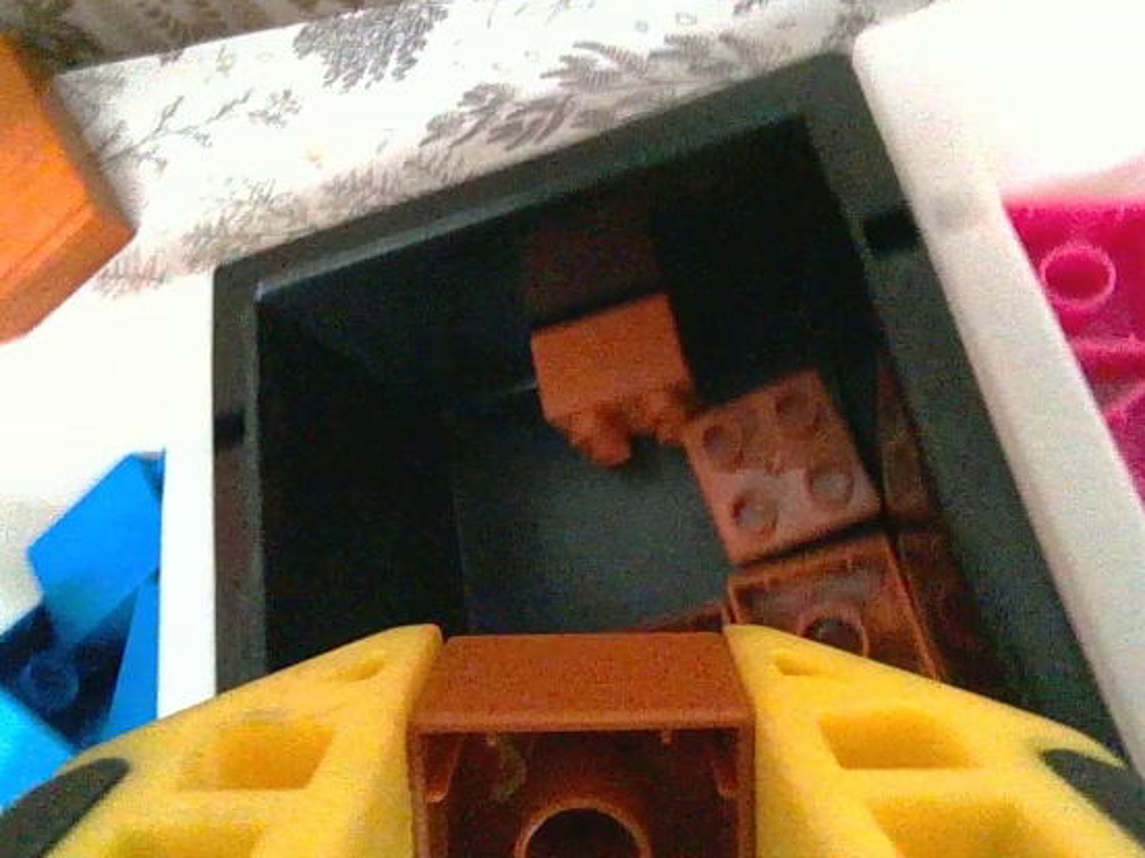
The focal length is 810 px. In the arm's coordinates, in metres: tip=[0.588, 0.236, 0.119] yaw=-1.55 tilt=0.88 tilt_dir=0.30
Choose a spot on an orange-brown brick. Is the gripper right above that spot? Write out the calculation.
Orange-brown brick: pixel (581, 682)
Spot straight below the gripper: (580, 668)
Gap right in the picture ≈ 0.005 m
Gap up in the picture ≈ -0.001 m
Picture right, in the arm's axes = (cos(yaw), sin(yaw)) = (cos(-1.55), sin(-1.55)) = (0.021, -1.000)
Picture up, in the arm's axes = (-sin(yaw), cos(yaw)) = (1.000, 0.021)
Move = gap right × picture right + gap up × picture up = 0.005 × (0.021, -1.000) + (-0.001) × (1.000, 0.021) = (-0.001, -0.005) m
Target = tip + move = (0.588, 0.236) + (-0.001, -0.005) = (0.587, 0.231) m
Distance to move = √((-0.001)² + (-0.005)²) = 0.005 m
Lined up (within 0.02 m)? 0.005 < 0.02, so yes
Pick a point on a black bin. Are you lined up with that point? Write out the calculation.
Black bin: pixel (347, 485)
Spot straight below the gripper: (580, 668)
Gap right in the picture ≈ -0.059 m
Gap up in the picture ≈ 0.036 m
Picture right, in the arm's axes = (cos(yaw), sin(yaw)) = (cos(-1.55), sin(-1.55)) = (0.021, -1.000)
Picture up, in the arm's axes = (-sin(yaw), cos(yaw)) = (1.000, 0.021)
Move = gap right × picture right + gap up × picture up = -0.059 × (0.021, -1.000) + 0.036 × (1.000, 0.021) = (0.035, 0.060) m
Target = tip + move = (0.588, 0.236) + (0.035, 0.060) = (0.623, 0.296) m
Distance to move = √(0.035² + 0.060²) = 0.069 m
Lined up (within 0.02 m)? 0.069 ≥ 0.02, so no
